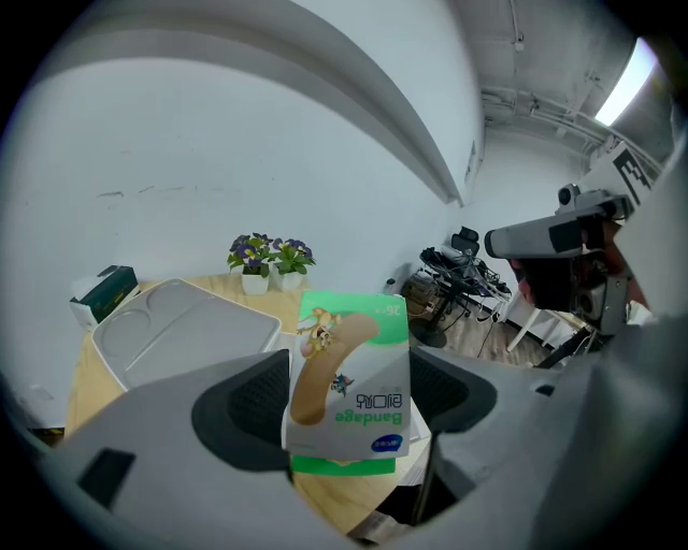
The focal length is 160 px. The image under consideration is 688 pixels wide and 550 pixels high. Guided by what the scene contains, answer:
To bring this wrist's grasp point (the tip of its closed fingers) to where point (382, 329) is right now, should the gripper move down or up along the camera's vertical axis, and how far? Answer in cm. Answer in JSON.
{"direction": "up", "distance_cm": 2.1}

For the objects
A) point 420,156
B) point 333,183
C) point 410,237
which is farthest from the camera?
point 410,237

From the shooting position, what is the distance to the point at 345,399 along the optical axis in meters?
0.071

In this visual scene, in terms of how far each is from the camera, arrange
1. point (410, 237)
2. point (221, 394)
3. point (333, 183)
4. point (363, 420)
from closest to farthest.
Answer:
1. point (221, 394)
2. point (363, 420)
3. point (333, 183)
4. point (410, 237)

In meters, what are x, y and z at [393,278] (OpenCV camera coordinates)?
(0.474, 0.062, 1.516)

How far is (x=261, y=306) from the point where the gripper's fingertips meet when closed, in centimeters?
32.4

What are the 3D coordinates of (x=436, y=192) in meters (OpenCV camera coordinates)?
(0.936, -0.808, 1.416)

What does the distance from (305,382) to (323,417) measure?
2.1cm

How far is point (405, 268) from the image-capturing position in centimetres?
164.1

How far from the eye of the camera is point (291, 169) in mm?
452

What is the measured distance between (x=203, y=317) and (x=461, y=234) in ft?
9.227

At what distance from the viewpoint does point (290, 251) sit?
37.6 centimetres

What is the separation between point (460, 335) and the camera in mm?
1552

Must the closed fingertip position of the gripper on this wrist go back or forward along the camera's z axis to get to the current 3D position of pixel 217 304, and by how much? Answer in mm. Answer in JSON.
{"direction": "forward", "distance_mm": 112}

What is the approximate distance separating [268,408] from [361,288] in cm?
109.9

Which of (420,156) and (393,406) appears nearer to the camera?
(393,406)

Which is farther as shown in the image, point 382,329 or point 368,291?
point 368,291

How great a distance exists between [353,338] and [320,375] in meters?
0.026

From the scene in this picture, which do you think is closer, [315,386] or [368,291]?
[315,386]

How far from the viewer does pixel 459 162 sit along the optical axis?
3.818 feet

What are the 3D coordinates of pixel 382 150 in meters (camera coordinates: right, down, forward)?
(0.184, -0.598, 0.676)

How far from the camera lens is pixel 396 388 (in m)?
0.074

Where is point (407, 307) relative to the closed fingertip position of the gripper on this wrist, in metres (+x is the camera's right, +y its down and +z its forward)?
(0.729, 0.361, 1.680)

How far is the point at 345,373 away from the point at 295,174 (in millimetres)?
566

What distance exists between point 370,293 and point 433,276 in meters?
1.165

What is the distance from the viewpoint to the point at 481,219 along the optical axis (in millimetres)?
2126

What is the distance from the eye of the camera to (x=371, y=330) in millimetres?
88
